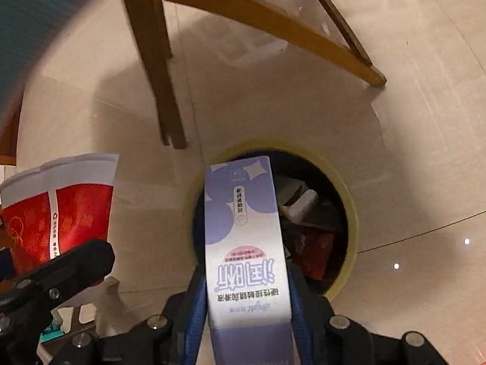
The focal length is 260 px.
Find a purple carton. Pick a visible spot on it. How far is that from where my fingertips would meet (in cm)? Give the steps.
Where the fingertips would meet: at (249, 277), depth ≈ 12.9 cm
Purple carton: at (247, 281), depth ≈ 10.1 cm
Forward = object depth − fingertip depth = 10.1 − 12.9 = -2.8 cm
Right of the fingertips ≈ -0.1 cm
Down from the fingertips ≈ -0.6 cm
Distance = √(forward² + right² + down²) = √((-2.8)² + (-0.1)² + (-0.6)²) = 2.9 cm
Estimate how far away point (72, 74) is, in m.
0.975
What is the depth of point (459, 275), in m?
0.402
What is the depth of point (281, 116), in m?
0.562
